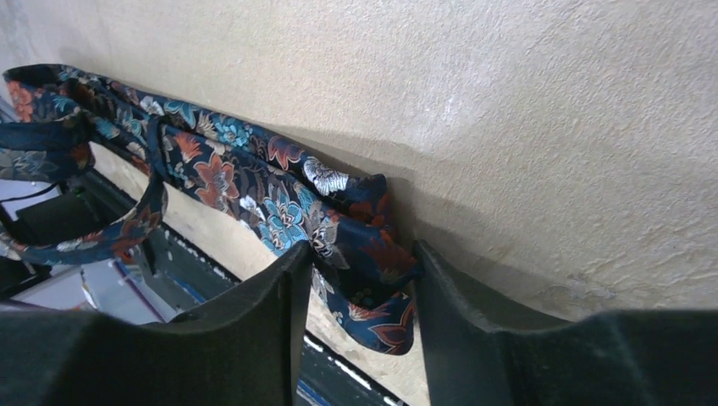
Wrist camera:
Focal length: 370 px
In terms of depth, which comes first from the camera: the spot at pixel x=237, y=53 or the spot at pixel x=444, y=198? -> the spot at pixel x=444, y=198
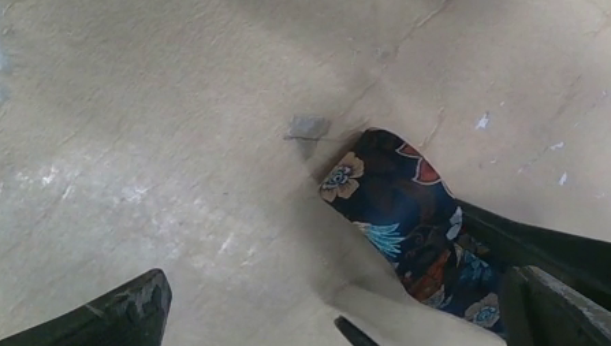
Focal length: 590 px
In terms of depth, which comes first from the camera: the spot at pixel x=543, y=240 or the spot at pixel x=345, y=285? -> the spot at pixel x=543, y=240
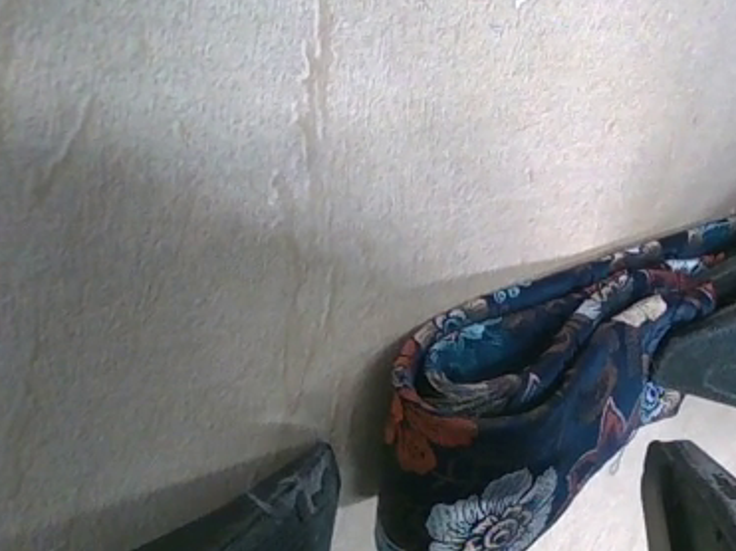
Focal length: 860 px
In terms of depth, which comes first from the camera: the spot at pixel x=617, y=345 or the spot at pixel x=161, y=339? -> the spot at pixel x=161, y=339
